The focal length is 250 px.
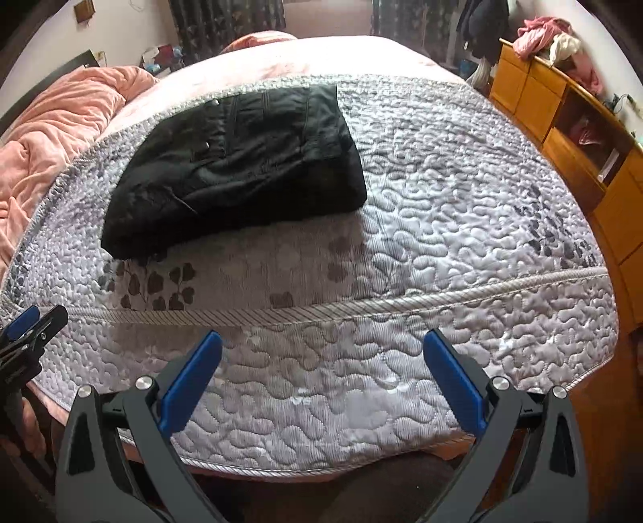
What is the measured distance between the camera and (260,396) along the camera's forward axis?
201 mm

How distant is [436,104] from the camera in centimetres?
42.4

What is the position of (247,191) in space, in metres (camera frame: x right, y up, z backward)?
(-0.067, 0.065, -0.209)

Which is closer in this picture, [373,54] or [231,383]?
[231,383]

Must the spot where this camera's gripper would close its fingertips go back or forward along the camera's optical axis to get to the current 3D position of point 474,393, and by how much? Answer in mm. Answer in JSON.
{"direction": "back", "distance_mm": 61}

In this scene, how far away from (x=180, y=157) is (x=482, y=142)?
493 mm

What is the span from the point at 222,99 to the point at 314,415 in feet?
1.276

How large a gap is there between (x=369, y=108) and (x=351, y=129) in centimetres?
10.0

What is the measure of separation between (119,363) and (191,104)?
2.176ft

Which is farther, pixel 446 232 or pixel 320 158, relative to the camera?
pixel 446 232

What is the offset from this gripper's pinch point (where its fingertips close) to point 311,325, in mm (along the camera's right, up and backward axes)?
(-11, -22, -101)

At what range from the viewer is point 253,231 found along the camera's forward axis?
0.271 m

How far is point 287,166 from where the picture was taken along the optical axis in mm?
217

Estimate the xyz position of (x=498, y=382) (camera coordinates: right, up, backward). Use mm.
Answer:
(66, -44, -67)

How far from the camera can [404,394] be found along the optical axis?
0.190 meters

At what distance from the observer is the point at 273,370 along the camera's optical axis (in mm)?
214

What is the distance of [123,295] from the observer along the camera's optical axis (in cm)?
25.1

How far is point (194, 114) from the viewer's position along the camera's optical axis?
0.849 feet

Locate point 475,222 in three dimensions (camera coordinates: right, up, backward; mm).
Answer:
(193, 52, -266)

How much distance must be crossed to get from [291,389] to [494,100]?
2574mm

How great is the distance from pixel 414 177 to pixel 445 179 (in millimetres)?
47

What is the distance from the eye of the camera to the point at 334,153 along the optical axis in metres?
0.218

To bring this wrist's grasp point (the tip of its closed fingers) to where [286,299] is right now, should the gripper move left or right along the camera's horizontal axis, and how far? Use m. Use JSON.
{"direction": "left", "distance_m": 0.036}

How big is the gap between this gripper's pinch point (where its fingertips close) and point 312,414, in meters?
0.116

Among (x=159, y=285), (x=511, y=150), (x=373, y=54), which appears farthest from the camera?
(x=373, y=54)

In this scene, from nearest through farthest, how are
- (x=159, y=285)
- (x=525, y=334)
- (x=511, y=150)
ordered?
(x=525, y=334), (x=159, y=285), (x=511, y=150)

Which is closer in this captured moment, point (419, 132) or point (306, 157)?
point (306, 157)
